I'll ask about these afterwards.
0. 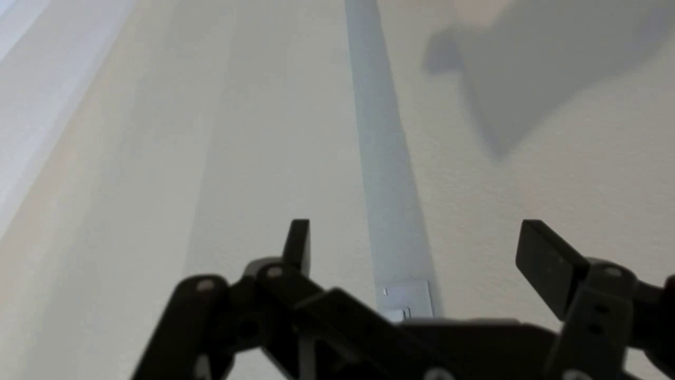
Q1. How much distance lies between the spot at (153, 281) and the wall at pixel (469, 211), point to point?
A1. 12.2 inches

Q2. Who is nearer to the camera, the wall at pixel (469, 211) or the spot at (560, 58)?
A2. the wall at pixel (469, 211)

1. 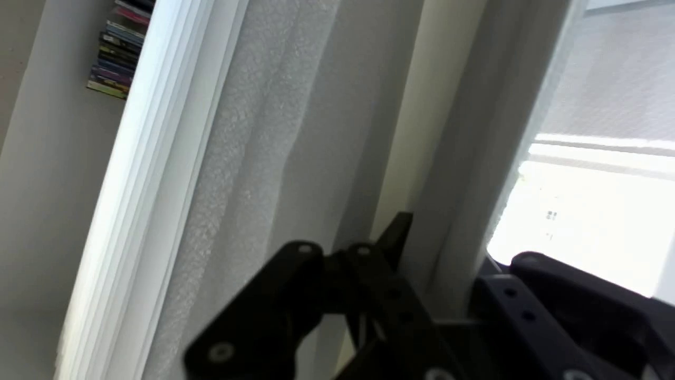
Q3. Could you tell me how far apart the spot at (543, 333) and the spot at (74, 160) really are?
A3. 98.7 inches

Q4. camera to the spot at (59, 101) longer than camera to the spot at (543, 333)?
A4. yes

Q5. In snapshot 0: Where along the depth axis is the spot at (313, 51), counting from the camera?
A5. 21.8 inches

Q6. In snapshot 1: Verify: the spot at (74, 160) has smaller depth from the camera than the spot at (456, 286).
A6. no

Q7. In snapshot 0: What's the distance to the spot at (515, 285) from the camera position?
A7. 12.3 inches

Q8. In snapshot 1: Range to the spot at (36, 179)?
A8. 79.4 inches

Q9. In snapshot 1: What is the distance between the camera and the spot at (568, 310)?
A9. 4.2 inches

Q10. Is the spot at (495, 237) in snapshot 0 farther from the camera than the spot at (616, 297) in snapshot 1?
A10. yes

